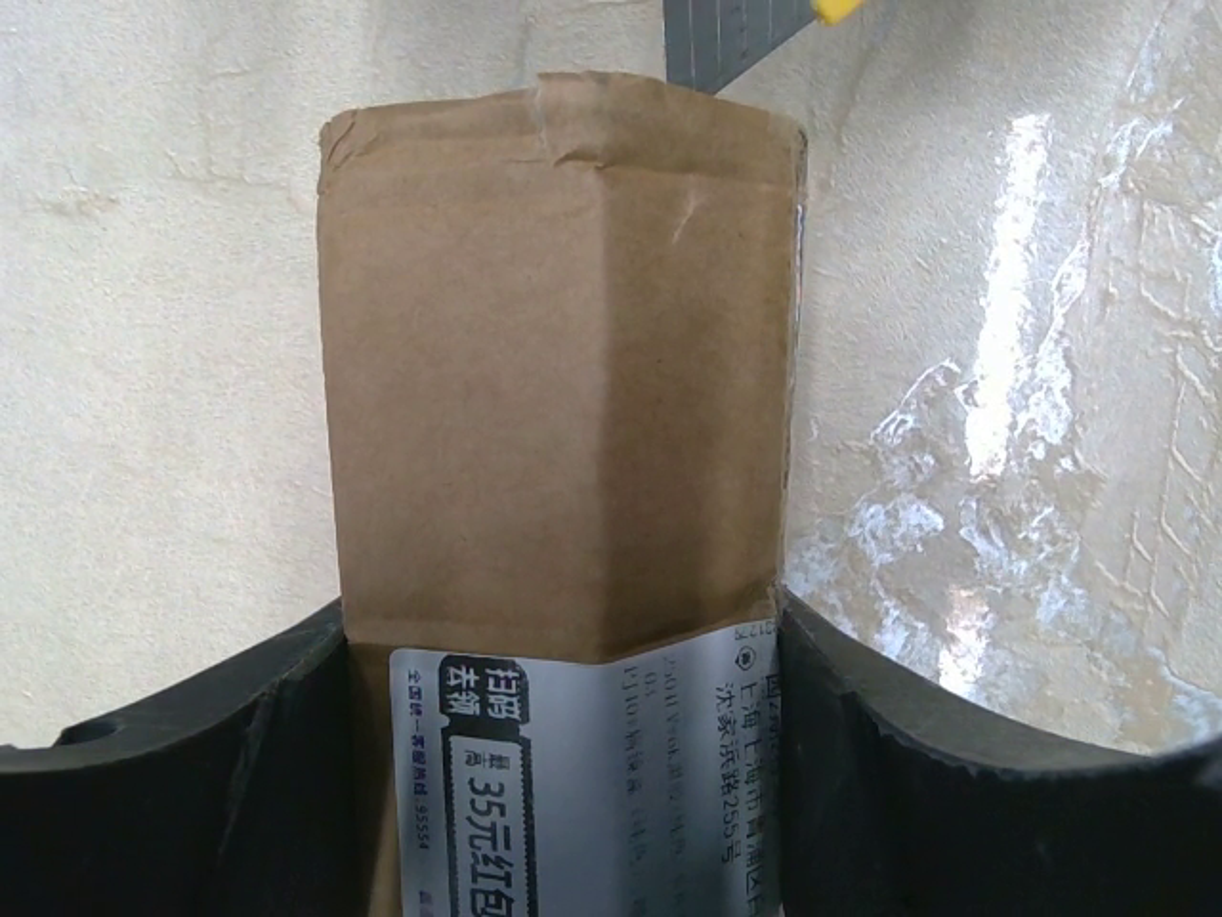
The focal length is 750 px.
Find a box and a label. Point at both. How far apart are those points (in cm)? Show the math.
Box: pixel (558, 262), depth: about 9.1 cm
Label: pixel (592, 791), depth: about 9.4 cm
Difference across the image: about 6.6 cm
Depth difference = 9.4 - 9.1 = 0.3 cm
Straight-line distance = sqrt(difference across the image^2 + depth difference^2) = sqrt(6.6^2 + 0.3^2) = 6.6 cm
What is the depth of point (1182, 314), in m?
0.16
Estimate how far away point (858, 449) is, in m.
0.18
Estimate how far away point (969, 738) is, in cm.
7.1
